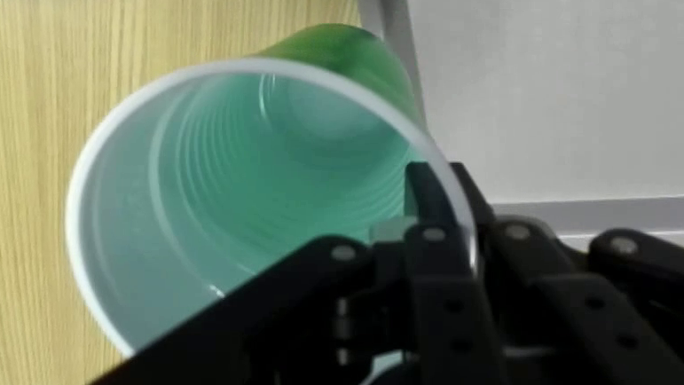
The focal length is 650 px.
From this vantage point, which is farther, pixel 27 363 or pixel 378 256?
pixel 27 363

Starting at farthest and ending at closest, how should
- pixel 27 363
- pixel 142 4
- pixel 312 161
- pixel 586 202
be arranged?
pixel 27 363
pixel 586 202
pixel 142 4
pixel 312 161

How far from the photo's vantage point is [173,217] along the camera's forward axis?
18.8 cm

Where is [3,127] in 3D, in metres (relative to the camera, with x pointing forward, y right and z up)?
(0.390, -0.209, 0.040)

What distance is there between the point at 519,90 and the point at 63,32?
0.242 metres

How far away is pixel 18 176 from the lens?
41.2 cm

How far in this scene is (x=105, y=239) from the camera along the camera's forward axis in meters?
0.162

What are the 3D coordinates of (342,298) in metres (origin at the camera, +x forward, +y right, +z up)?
(0.115, 0.000, -0.018)

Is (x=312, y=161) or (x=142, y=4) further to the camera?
(x=142, y=4)

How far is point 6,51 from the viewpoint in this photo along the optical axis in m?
0.356

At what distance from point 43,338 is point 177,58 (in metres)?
0.291

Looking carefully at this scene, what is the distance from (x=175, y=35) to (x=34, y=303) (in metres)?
0.269

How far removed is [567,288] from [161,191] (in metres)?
0.120

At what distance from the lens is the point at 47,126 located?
1.258ft

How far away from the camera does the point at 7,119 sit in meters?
0.386

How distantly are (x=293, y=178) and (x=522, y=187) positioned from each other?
154 millimetres

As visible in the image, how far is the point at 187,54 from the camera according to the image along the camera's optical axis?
337mm

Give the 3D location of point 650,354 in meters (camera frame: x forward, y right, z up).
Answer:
(0.087, 0.040, -0.021)

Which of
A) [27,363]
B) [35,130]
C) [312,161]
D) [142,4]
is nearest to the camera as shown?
[312,161]

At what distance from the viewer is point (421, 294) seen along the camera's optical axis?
0.327ft

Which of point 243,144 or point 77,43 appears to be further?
point 77,43

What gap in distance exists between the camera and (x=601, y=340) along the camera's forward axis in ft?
0.296

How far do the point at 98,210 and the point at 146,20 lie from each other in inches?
7.83
